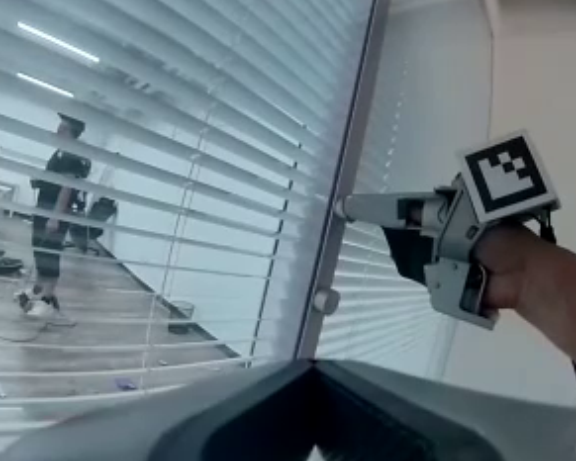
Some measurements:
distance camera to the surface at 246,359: 309 millimeters.
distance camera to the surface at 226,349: 289 millimeters.
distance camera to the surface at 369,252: 471 millimeters.
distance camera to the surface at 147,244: 220 millimeters.
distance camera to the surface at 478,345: 1105 millimeters.
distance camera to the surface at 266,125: 279 millimeters.
